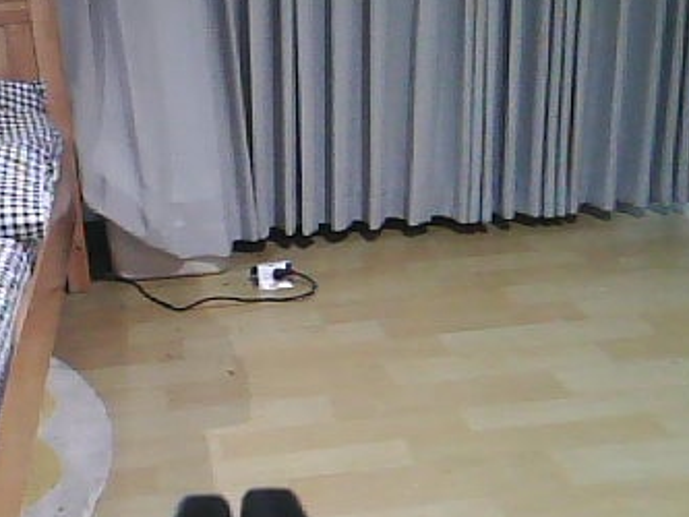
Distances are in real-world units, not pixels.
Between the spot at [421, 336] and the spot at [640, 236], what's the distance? approximately 94 cm
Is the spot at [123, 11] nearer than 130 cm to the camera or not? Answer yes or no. no
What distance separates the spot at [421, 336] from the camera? approximately 246 cm
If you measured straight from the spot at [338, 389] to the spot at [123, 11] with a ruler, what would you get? approximately 116 cm
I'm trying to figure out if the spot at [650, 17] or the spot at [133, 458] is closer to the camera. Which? the spot at [133, 458]
